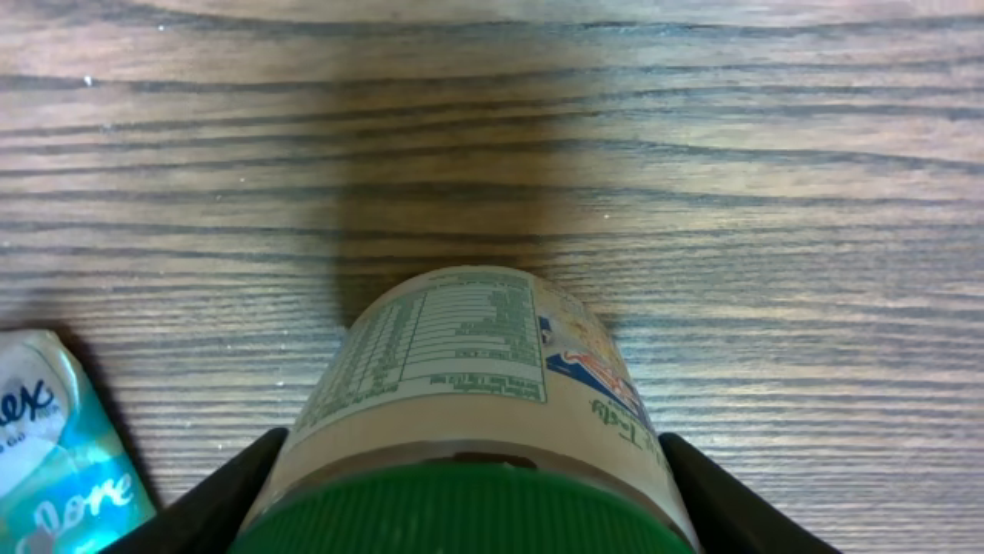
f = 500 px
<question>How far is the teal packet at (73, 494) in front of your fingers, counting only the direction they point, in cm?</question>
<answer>1.1 centimeters or so.</answer>
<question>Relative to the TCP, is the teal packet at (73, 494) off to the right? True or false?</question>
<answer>false</answer>
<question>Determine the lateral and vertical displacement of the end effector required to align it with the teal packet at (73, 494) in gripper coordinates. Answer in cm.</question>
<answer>Move 9.6 centimeters to the left and 2.3 centimeters down.</answer>
